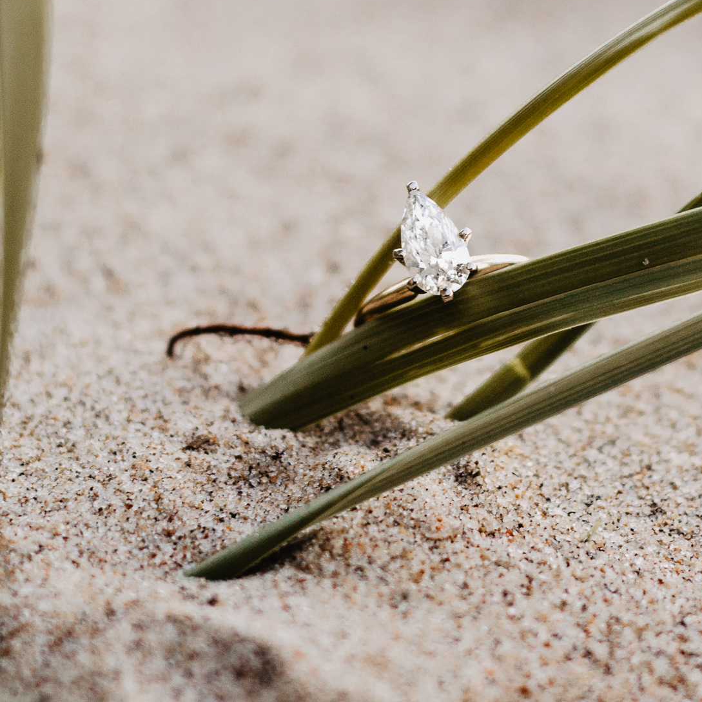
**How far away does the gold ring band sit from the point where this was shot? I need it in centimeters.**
12.4 centimeters from the camera.

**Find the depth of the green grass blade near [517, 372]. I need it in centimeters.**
I'd estimate 13.5 centimeters.

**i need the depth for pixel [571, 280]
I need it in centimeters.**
The depth is 11.6 centimeters.

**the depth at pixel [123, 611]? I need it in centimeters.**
Around 10.8 centimeters.

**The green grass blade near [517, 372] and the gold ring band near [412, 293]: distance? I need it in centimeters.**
Looks like 1.8 centimeters.

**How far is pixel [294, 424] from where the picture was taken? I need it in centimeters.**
13.3 centimeters, roughly.

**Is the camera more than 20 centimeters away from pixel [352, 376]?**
no

